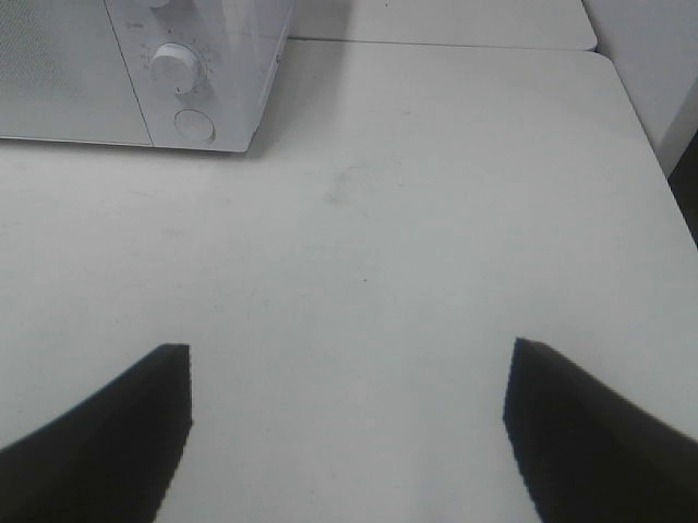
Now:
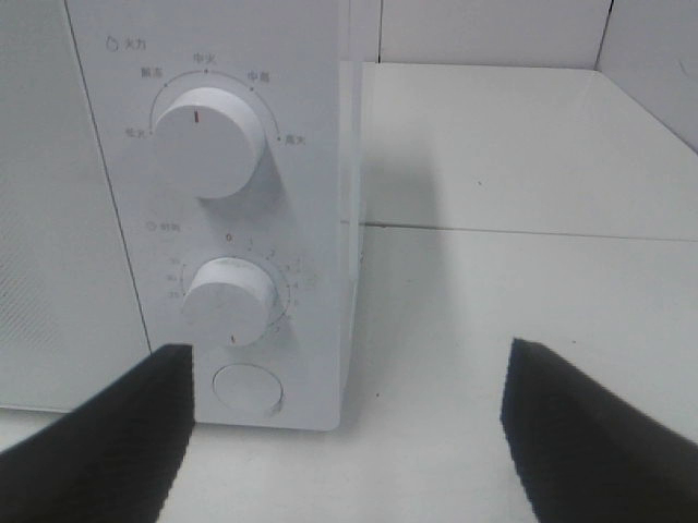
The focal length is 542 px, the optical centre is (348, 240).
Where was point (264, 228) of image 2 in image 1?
[187, 26]
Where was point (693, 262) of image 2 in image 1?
[517, 64]
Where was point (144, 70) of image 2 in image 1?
out of view
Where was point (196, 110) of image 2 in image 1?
out of view
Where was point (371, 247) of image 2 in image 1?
[292, 54]
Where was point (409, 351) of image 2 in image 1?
[303, 118]
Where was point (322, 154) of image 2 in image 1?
out of view
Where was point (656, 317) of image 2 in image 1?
[470, 99]
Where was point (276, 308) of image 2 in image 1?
[201, 74]
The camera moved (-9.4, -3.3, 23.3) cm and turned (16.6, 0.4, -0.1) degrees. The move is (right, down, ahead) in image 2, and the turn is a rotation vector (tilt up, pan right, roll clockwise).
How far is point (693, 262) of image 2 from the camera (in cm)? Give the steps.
Match in image 1: (517, 64)
Lens distortion: small
With the camera's turn undone = (517, 64) rotated by (-16.6, -0.4, 0.1) degrees = (505, 227)
Parallax in x = 505 - 693 = -188 px
Pixels from centre = 505 - 348 = 157 px
Depth = (focal length * move right - pixels from centre * move ahead) / parallax = (542 * (-9.4) - 157 * 23.3) / (-188) = (-5094.8 - 3658.1) / (-188) = -8752.9 / (-188) = 46.6 cm
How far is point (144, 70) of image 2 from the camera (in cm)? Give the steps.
Match in image 1: out of view, so can't triangulate
Estimated depth: about 19.5 cm
